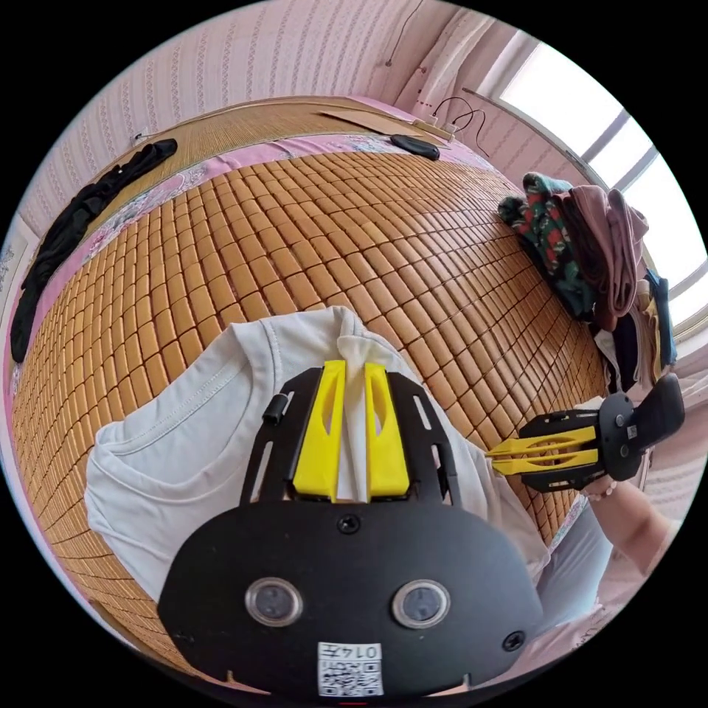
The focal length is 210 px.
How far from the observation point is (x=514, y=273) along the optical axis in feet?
1.022

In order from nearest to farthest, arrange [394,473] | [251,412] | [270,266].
[394,473] → [251,412] → [270,266]

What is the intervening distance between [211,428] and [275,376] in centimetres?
7.6

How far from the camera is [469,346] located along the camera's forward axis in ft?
0.775

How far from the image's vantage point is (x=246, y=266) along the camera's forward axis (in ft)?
0.662

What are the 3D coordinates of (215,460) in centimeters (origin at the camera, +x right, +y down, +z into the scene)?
(-12.0, 8.5, 14.1)

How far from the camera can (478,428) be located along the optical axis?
0.686 feet

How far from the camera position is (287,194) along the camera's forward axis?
9.73 inches

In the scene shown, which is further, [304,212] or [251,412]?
[304,212]

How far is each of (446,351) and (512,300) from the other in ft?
0.639

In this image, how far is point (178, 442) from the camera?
5.32 inches

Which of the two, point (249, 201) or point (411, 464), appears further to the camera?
point (249, 201)

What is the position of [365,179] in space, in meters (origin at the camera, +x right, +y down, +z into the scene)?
(0.016, -0.332, 0.293)

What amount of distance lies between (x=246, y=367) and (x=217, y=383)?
32mm

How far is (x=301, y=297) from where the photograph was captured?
0.677ft

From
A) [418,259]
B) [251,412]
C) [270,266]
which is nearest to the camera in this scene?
[251,412]

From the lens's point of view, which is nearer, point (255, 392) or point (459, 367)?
point (255, 392)

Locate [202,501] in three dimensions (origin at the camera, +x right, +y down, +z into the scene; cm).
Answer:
(-13.7, 12.4, 12.8)

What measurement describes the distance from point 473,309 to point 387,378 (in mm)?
222

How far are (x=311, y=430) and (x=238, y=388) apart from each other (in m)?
0.119

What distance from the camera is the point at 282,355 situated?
172 mm

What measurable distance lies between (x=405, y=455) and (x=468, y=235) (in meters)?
0.407

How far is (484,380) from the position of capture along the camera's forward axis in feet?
0.750
